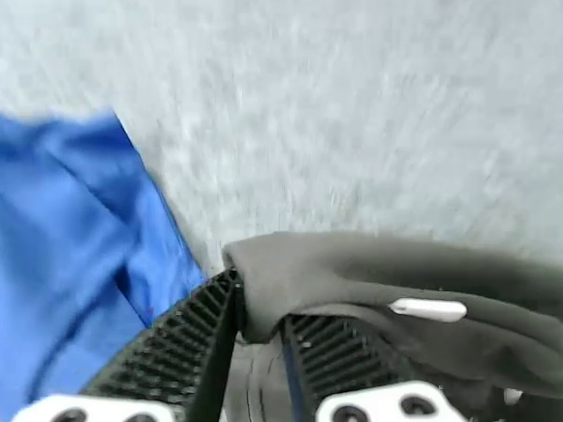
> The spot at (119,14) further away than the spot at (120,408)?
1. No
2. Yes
2
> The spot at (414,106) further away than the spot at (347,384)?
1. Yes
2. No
1
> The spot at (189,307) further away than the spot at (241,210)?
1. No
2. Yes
1
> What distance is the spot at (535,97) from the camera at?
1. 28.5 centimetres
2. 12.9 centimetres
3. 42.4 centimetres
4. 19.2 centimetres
1
